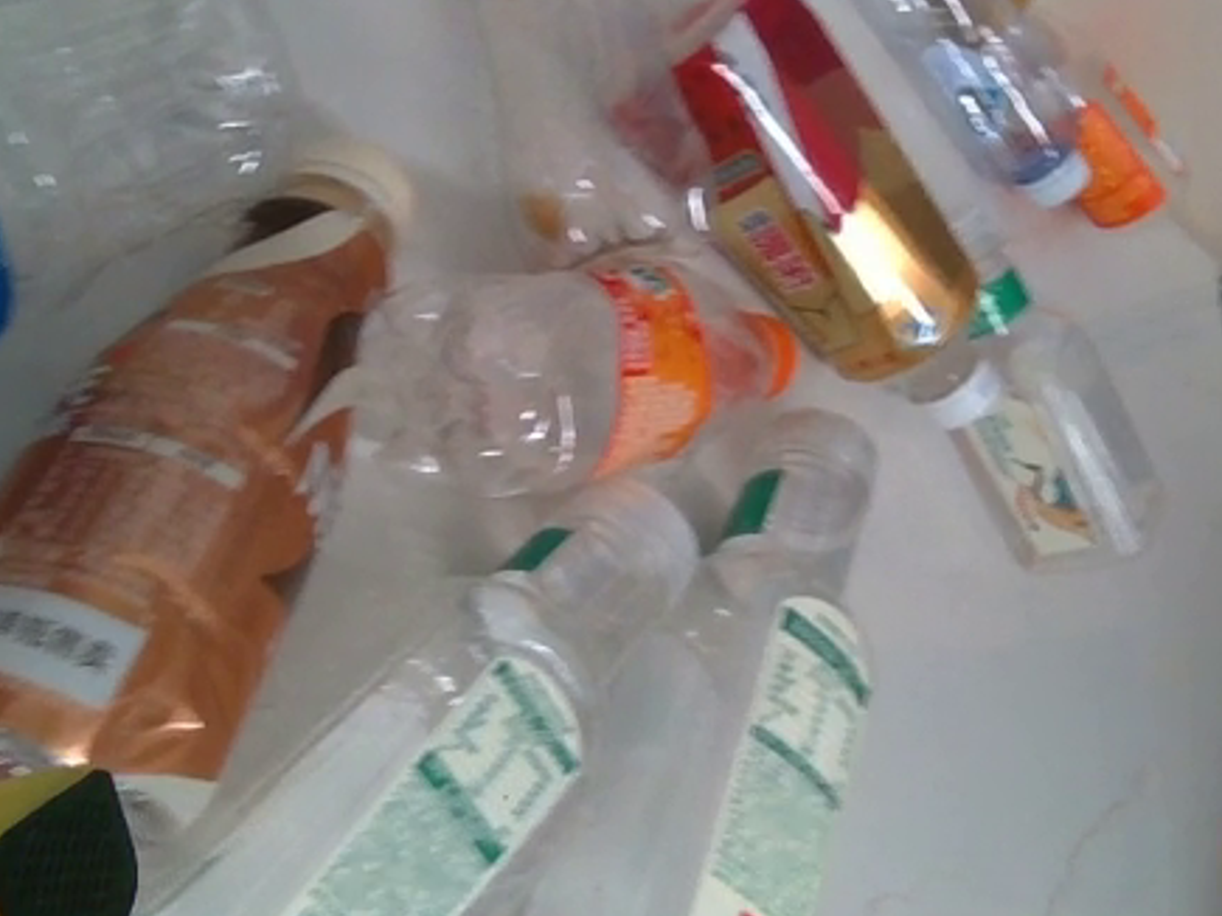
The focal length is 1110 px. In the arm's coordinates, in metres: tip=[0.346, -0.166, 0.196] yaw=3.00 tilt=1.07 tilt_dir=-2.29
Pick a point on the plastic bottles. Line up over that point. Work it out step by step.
Plastic bottles: pixel (599, 372)
Going straight down, the gripper lands at: (26, 843)
Error right in the image ≈ 0.094 m
Error up in the image ≈ 0.108 m
Image right, in the arm's axes = (cos(yaw), sin(yaw)) = (cos(3.00), sin(3.00)) = (-0.990, 0.141)
Image up, in the arm's axes = (-sin(yaw), cos(yaw)) = (-0.141, -0.990)
Move = error right * image right + error up * image up = 0.094 * (-0.990, 0.141) + 0.108 * (-0.141, -0.990) = (-0.108, -0.094) m
Goal = tip + move = (0.346, -0.166) + (-0.108, -0.094) = (0.238, -0.260) m
Length of the move = sqrt((-0.108)^2 + (-0.094)^2) = 0.143 m
Already lined up (within 0.02 m)? 0.143 >= 0.02, so no
